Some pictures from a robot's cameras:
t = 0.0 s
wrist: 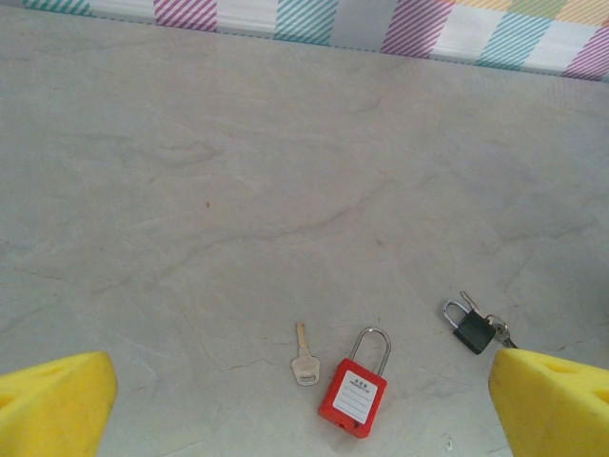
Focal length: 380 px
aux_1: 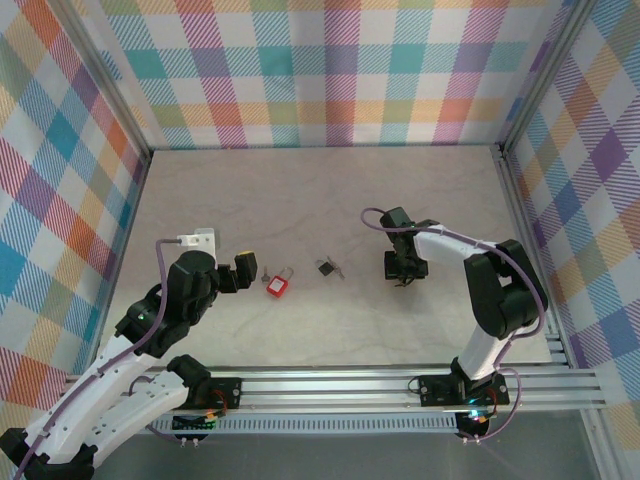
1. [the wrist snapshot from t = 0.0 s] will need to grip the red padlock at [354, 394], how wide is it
approximately 41 mm
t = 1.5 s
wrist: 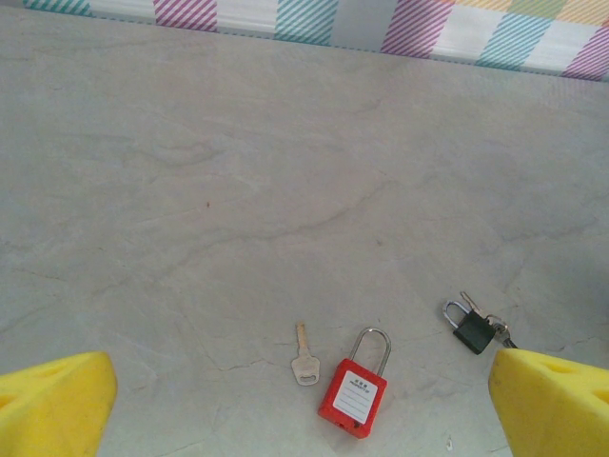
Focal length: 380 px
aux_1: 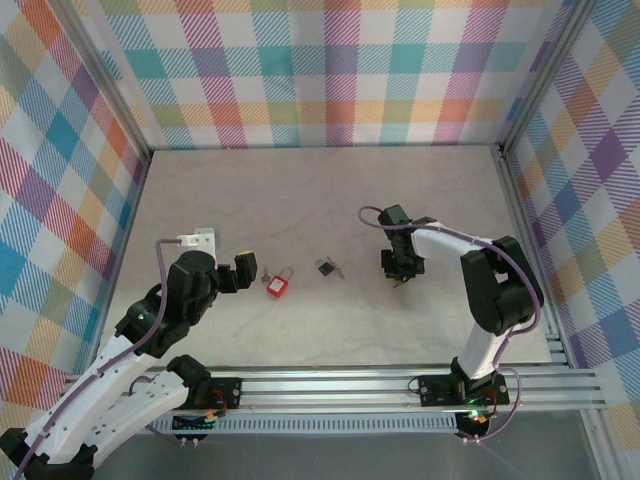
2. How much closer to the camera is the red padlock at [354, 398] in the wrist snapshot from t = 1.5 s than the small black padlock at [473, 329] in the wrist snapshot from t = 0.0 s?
58 mm
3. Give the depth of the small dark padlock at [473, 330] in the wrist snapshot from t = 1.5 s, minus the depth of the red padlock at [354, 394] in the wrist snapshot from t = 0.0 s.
56 mm
